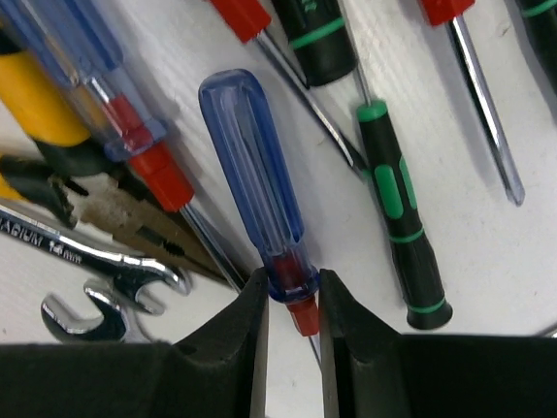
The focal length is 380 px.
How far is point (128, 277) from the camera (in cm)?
14.7
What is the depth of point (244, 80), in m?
0.108
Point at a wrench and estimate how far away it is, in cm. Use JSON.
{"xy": [130, 273], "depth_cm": 14.6}
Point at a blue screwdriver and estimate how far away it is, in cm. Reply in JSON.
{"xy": [231, 96], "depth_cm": 10.6}
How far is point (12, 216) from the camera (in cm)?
13.2
